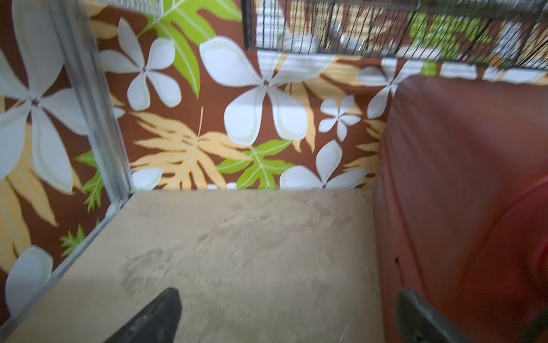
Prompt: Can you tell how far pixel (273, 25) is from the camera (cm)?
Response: I'd estimate 41.7 centimetres.

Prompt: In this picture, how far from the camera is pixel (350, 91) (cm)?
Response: Looks like 47.9 centimetres.

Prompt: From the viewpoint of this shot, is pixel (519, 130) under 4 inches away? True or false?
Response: False

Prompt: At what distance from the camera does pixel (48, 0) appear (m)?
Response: Roughly 0.366 metres from the viewpoint.

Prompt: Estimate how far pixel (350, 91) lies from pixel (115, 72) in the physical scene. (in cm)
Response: ~46.9 centimetres

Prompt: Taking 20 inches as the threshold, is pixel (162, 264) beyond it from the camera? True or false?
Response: False

